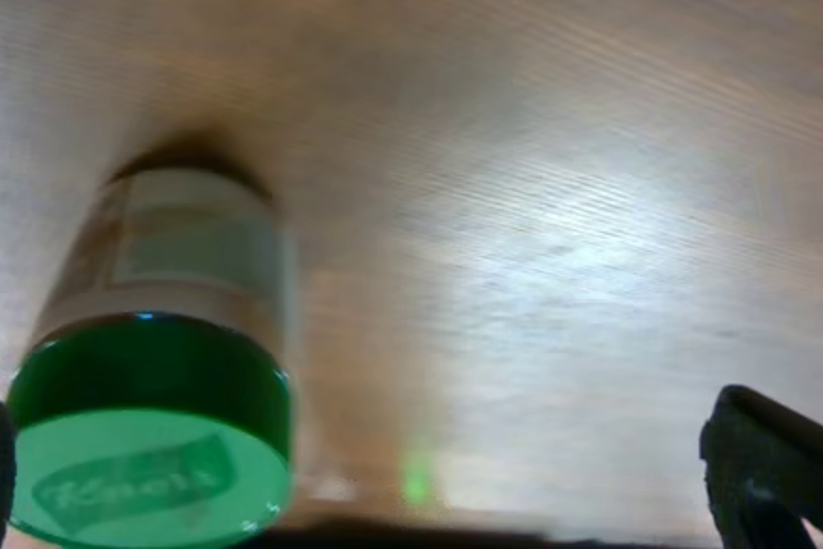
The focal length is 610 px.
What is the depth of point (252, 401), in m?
0.132
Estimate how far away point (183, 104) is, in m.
0.166
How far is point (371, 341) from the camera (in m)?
0.239
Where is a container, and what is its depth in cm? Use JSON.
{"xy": [153, 388], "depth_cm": 11.9}
